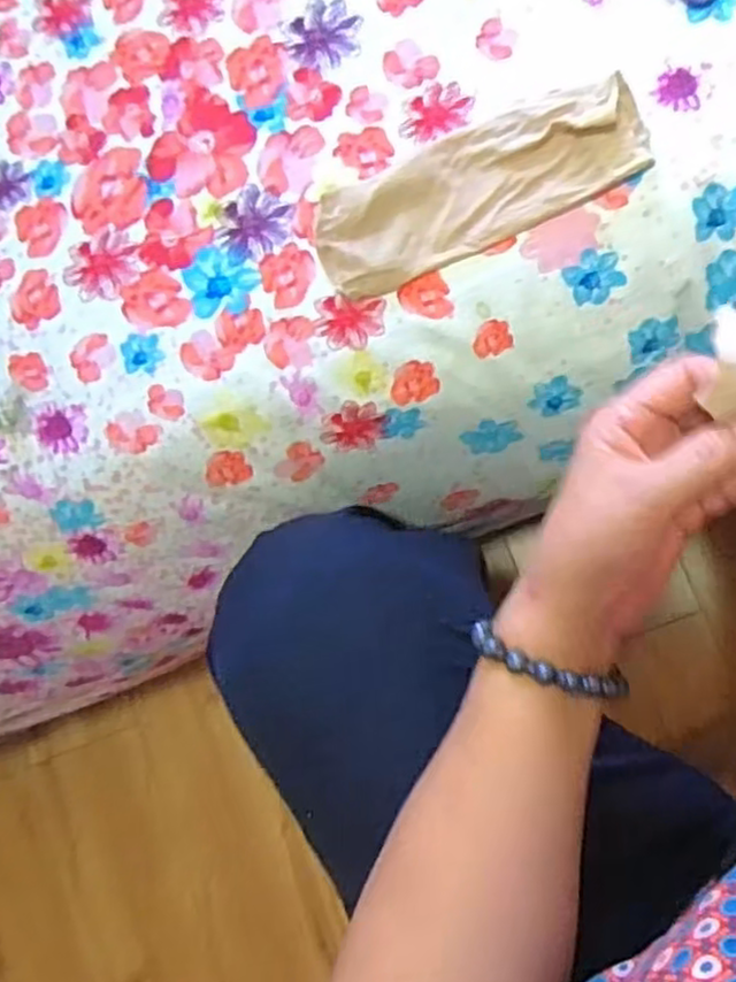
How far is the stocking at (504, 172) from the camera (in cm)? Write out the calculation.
Endpoints: (318, 260), (640, 113)
Actual size ~ 18.5 cm
Size in the image = sqrt((640 - 318)**2 + (260 - 113)**2) = 354 px
Focal length ~ 800 px
Depth = focal length * actual size / size in the image = 800 * 18.5 / 354 = 41.8 cm
